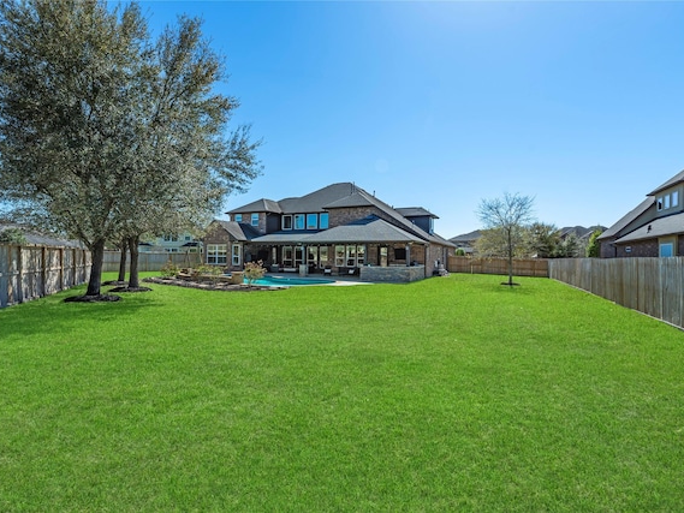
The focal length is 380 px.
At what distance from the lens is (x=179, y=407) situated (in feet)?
14.4

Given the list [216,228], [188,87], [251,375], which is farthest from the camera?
[216,228]

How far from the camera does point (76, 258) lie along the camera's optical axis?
1942 centimetres

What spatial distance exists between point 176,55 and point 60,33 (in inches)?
169

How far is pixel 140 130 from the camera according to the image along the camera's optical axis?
12908mm

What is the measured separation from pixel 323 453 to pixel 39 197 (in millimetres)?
15176

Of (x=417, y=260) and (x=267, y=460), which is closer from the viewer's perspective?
(x=267, y=460)

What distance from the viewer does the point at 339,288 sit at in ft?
59.3

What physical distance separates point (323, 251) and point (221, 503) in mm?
26305

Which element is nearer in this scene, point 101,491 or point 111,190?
point 101,491

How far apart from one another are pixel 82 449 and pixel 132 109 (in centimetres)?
1261

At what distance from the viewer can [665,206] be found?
24.1m

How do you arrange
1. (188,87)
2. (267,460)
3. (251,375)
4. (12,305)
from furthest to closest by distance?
(188,87)
(12,305)
(251,375)
(267,460)

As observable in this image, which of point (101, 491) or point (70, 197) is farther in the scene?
point (70, 197)

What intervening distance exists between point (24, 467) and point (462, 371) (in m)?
5.15

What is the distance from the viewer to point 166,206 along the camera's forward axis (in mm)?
13421

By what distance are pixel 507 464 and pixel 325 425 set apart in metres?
1.77

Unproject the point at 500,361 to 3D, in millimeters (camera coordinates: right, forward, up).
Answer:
(2666, 6274, -1758)

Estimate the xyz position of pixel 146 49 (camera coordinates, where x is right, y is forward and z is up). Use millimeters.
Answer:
(-7394, 14307, 7804)

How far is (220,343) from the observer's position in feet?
24.4

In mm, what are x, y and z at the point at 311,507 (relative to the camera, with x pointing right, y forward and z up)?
(-220, 2765, -1846)

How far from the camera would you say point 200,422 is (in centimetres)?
405

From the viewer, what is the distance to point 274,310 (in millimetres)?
11453
